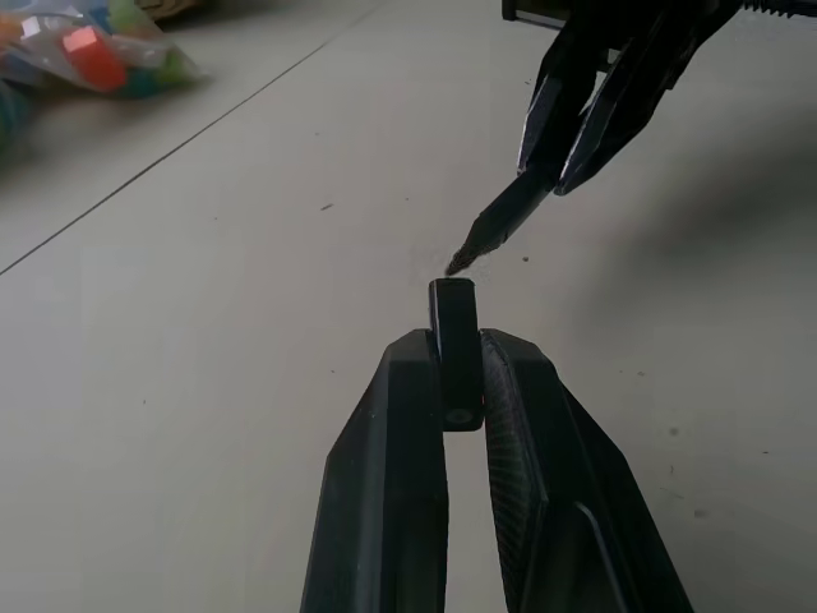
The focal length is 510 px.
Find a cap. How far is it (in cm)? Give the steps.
Position in the image: (456, 336)
Endpoints: (449, 277), (467, 430)
Size in pixels = √((467 - 449)² + (430 - 277)²) = 154 px
Actual size ≈ 3.1 cm
Distance = focal length × actual size / size in pixels = 510 × 3.1 / 154 = 10.3 cm
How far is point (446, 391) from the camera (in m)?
0.09
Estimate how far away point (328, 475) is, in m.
0.07
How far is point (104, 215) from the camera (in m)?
0.22
